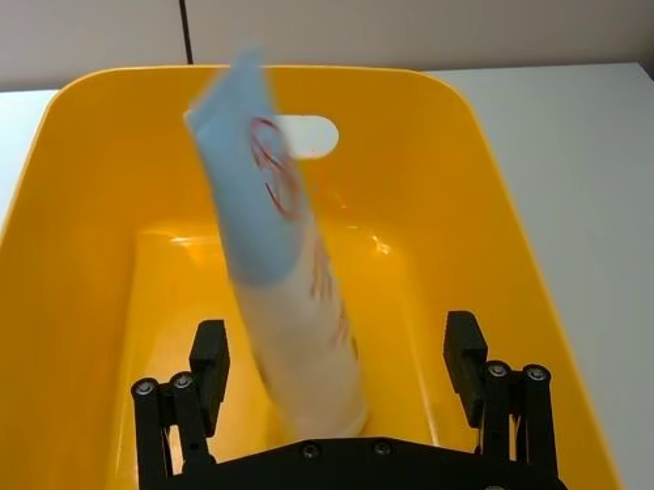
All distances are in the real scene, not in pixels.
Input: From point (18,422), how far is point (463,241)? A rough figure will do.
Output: 21 cm
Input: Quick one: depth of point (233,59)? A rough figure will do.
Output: 42 cm
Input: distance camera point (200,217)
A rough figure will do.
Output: 33 cm
